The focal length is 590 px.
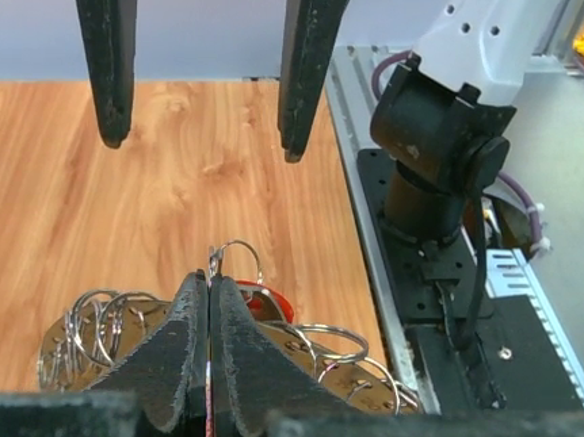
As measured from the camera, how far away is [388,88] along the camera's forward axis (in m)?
0.432

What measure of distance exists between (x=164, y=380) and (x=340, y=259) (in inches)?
16.27

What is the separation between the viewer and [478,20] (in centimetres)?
38.2

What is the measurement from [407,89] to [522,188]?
0.641 feet

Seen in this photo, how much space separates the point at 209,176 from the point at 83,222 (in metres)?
0.125

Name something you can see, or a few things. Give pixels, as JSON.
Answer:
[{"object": "red key tag", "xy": [266, 296]}, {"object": "keyring", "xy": [98, 328]}]

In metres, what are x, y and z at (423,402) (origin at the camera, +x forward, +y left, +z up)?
(0.411, -0.087, -0.125)

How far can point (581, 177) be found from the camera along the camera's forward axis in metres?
0.594

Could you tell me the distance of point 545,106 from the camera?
67.8 centimetres

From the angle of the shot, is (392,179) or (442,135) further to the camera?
(392,179)

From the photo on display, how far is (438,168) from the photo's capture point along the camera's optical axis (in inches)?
16.38

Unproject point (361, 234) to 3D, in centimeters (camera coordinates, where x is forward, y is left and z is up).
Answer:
(51.7, -5.7, -1.4)

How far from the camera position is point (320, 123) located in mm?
624

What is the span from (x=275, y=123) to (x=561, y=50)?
38.7 centimetres

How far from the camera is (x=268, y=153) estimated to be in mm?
581

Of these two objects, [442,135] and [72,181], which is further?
[72,181]

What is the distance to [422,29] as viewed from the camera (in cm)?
74.4

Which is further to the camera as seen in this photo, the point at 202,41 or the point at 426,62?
the point at 202,41
